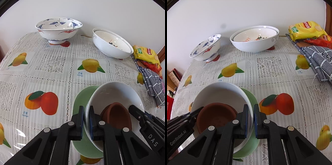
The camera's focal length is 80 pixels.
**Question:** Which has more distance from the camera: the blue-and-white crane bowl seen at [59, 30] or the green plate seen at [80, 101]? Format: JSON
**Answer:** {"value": "blue-and-white crane bowl"}

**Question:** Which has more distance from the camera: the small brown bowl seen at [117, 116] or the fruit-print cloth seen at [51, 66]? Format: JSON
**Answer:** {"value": "fruit-print cloth"}

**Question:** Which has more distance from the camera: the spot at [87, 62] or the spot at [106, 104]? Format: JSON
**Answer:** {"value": "spot at [87, 62]"}

